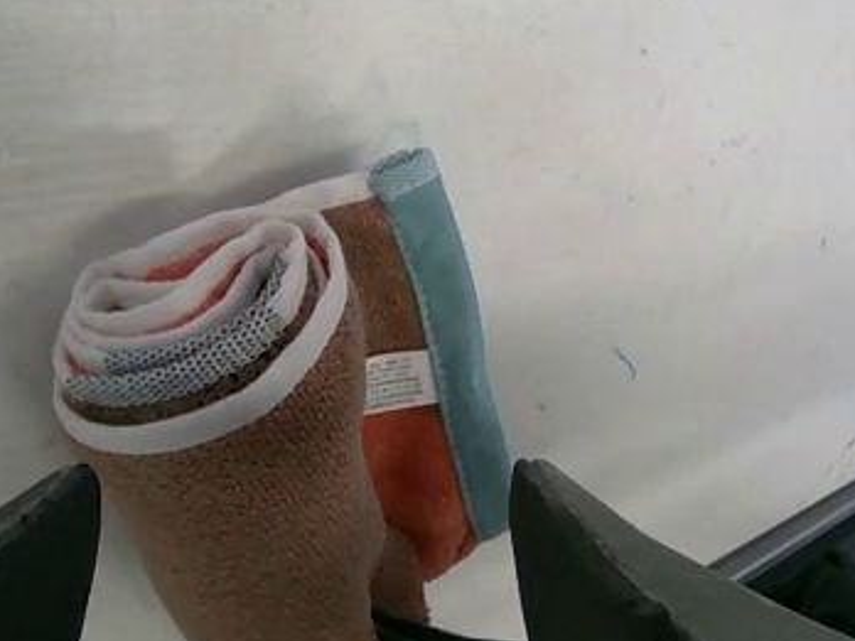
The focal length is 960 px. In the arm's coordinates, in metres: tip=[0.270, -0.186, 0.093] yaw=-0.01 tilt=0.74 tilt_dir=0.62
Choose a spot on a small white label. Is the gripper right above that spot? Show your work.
Small white label: at (401, 384)
Spot straight below the gripper: (194, 378)
Error right in the image: about 0.062 m
Error up in the image: about -0.028 m
Image right, in the arm's axes = (cos(yaw), sin(yaw)) = (cos(-0.01), sin(-0.01)) = (1.000, -0.010)
Image up, in the arm's axes = (-sin(yaw), cos(yaw)) = (0.010, 1.000)
Move = error right * image right + error up * image up = 0.062 * (1.000, -0.010) + (-0.028) * (0.010, 1.000) = (0.062, -0.029) m
Goal = tip + move = (0.270, -0.186) + (0.062, -0.029) = (0.332, -0.215) m
Length of the move = sqrt(0.062^2 + (-0.029)^2) = 0.068 m
Lined up (within 0.02 m)? 0.068 >= 0.02, so no
